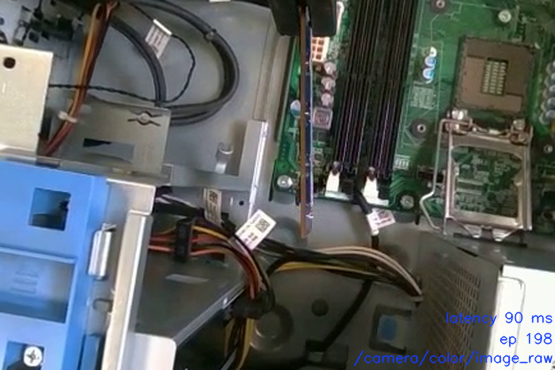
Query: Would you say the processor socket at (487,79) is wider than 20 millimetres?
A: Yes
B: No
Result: A
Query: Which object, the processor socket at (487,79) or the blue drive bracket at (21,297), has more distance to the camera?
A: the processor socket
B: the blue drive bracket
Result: A
